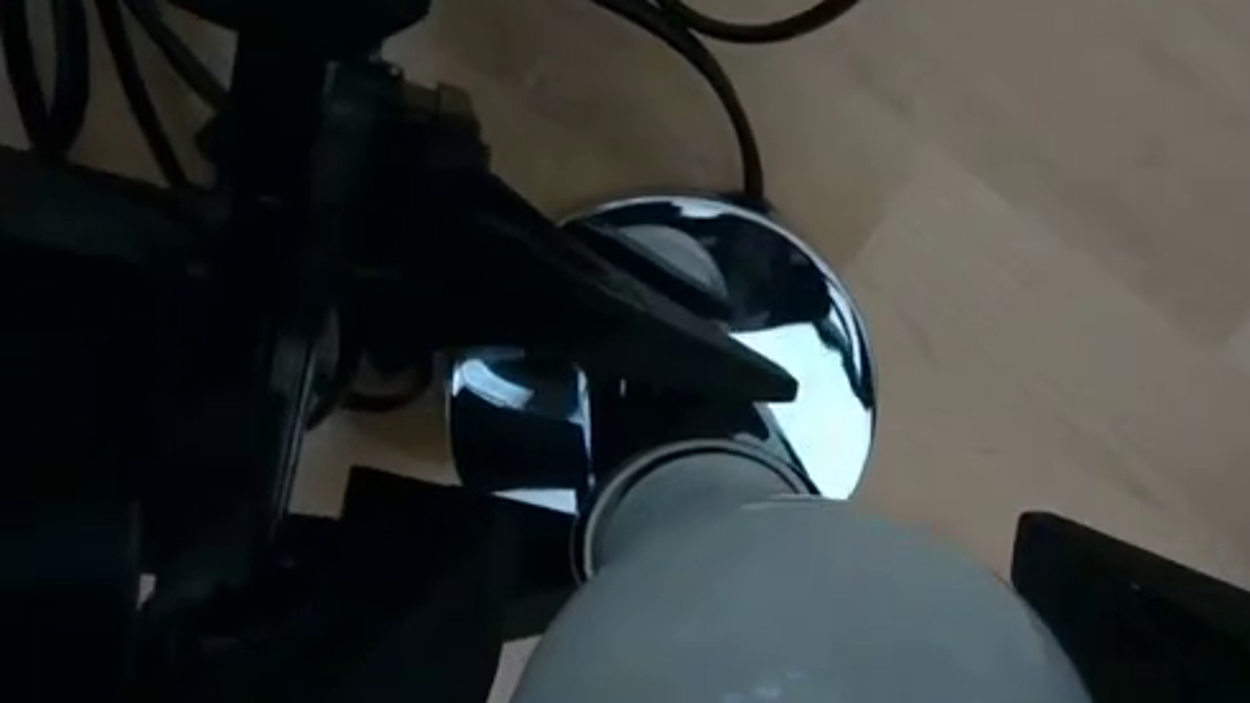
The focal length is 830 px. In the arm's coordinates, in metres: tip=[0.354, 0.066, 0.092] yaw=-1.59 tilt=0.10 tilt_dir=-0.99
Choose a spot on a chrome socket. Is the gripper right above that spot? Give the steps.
Chrome socket: at (828, 393)
Where the gripper would land: (771, 531)
Error right in the picture ≈ 0.029 m
Error up in the picture ≈ -0.010 m, after correcting for the viewing angle (in raw pixels, the point is above the landing spot)
Picture right, in the arm's axes = (cos(yaw), sin(yaw)) = (cos(-1.59), sin(-1.59)) = (-0.019, -1.000)
Picture up, in the arm's axes = (-sin(yaw), cos(yaw)) = (1.000, -0.019)
Move = error right × picture right + error up × picture up = 0.029 × (-0.019, -1.000) + (-0.010) × (1.000, -0.019) = (-0.011, -0.029) m
Goal = tip + move = (0.354, 0.066) + (-0.011, -0.029) = (0.343, 0.037) m
Length of the move = √((-0.011)² + (-0.029)²) = 0.031 m
Lined up (within 0.02 m)? 0.031 ≥ 0.02, so no
